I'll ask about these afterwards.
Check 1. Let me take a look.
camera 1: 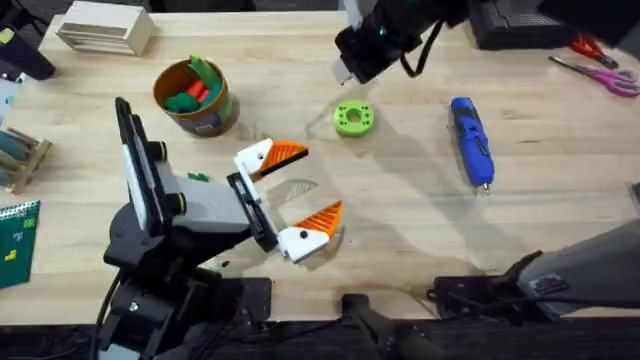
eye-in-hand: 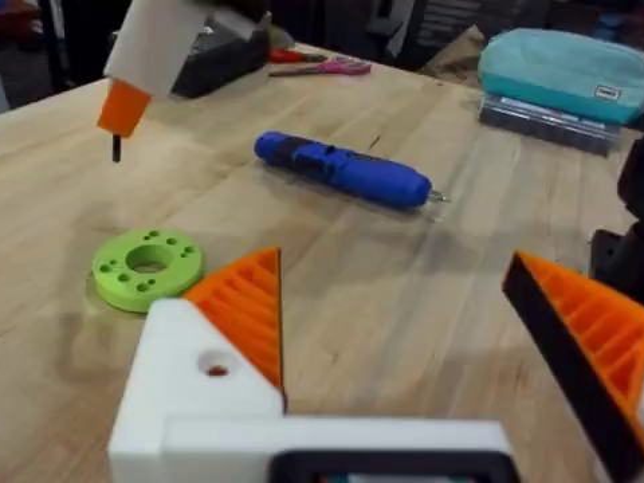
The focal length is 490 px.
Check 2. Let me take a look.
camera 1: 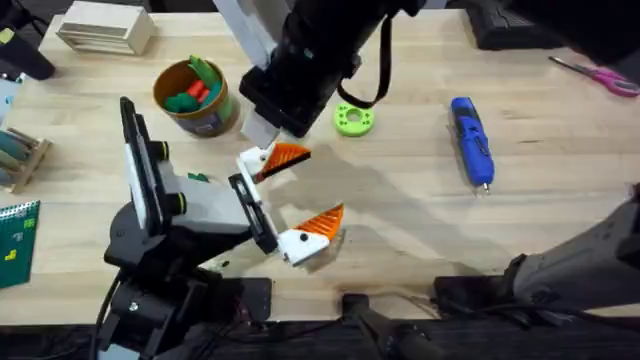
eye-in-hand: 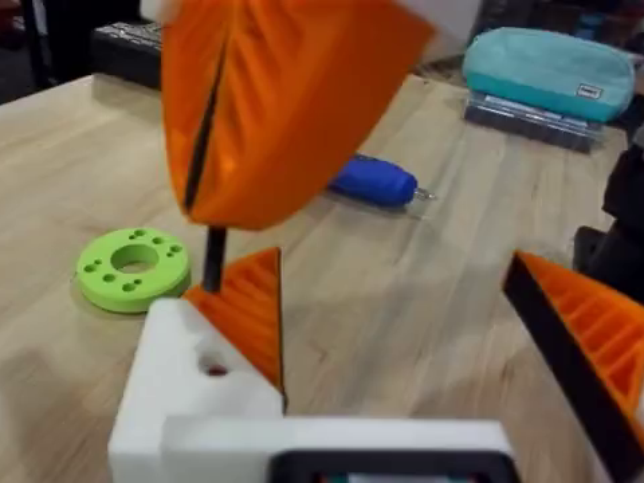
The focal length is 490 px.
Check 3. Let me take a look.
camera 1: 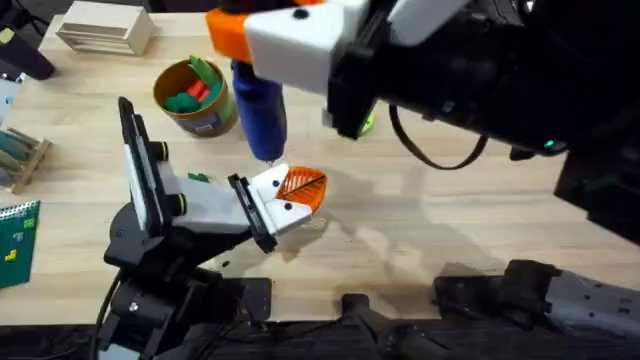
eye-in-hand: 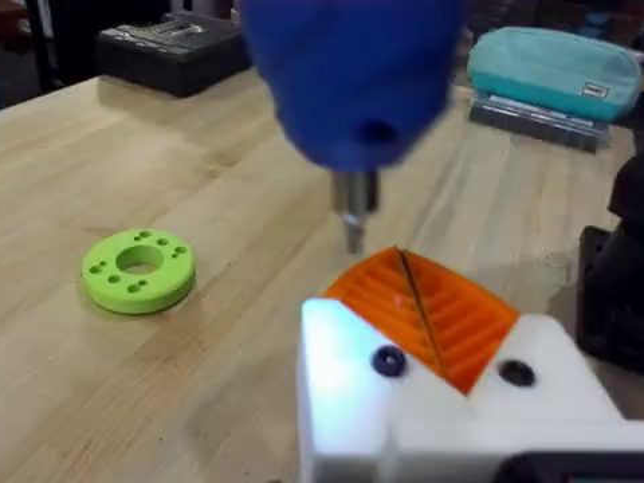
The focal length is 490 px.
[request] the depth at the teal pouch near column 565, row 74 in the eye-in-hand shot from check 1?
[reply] around 74.8 cm
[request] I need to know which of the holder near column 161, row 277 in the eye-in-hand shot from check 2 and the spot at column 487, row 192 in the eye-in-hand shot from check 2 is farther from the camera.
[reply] the spot at column 487, row 192 in the eye-in-hand shot from check 2
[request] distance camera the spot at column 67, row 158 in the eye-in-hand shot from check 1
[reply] around 53.2 cm
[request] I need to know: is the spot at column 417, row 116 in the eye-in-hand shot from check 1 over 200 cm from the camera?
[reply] nope
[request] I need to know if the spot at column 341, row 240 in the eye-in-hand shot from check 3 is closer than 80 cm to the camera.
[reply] yep
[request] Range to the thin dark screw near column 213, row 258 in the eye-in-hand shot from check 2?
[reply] around 11.8 cm
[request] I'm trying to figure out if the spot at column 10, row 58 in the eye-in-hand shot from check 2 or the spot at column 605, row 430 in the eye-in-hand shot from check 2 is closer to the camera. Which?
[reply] the spot at column 605, row 430 in the eye-in-hand shot from check 2
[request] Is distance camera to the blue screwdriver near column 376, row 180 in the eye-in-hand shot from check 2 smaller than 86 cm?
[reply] yep
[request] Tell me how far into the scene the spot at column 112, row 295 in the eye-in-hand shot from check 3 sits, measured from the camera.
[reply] around 35.1 cm
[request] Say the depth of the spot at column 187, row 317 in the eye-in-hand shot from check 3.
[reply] around 37.3 cm
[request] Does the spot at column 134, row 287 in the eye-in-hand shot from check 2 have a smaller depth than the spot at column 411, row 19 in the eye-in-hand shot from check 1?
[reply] yep
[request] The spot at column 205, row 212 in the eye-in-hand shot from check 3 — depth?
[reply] around 48.7 cm
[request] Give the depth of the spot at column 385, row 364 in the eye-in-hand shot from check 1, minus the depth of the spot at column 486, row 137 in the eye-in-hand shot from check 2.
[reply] -38.1 cm
